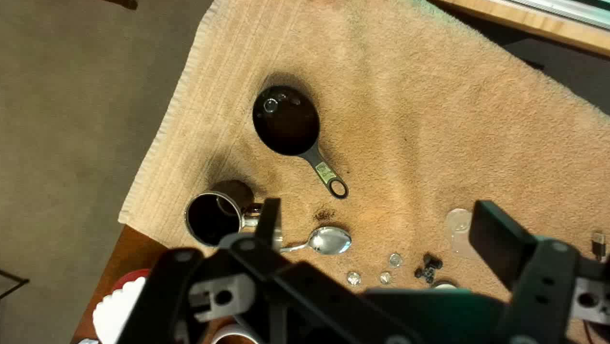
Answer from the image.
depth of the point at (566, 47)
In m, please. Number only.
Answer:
0.438
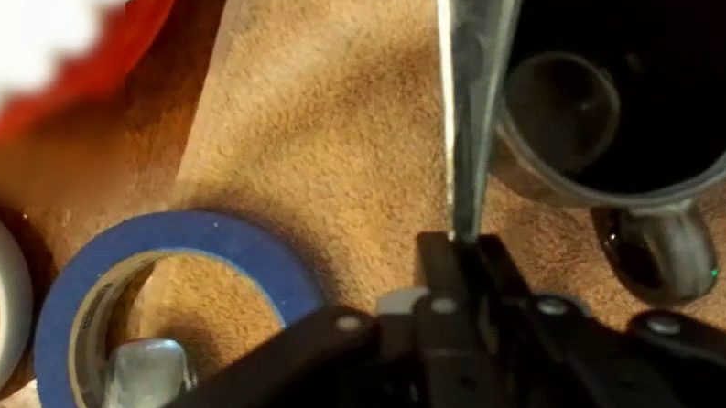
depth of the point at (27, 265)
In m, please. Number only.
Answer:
0.266
